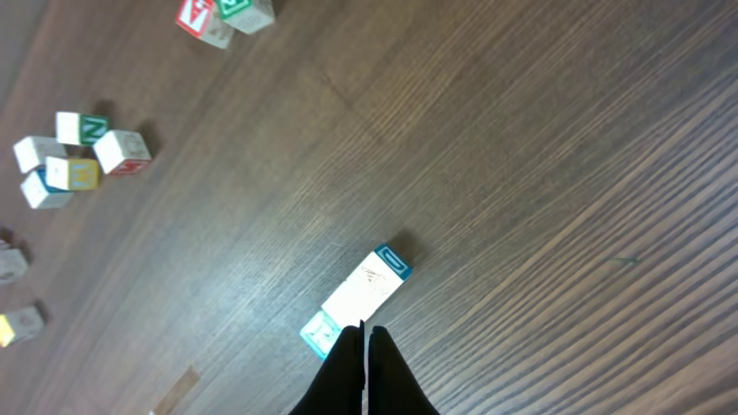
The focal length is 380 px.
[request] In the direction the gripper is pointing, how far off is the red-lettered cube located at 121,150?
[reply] 25.0 cm
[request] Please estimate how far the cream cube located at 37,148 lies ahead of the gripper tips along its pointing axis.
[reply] 29.1 cm
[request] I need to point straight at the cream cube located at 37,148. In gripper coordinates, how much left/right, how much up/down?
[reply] 33.4 cm left / 3.0 cm down
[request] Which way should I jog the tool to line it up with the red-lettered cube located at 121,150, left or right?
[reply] left
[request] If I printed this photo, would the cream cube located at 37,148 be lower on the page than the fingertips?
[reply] no
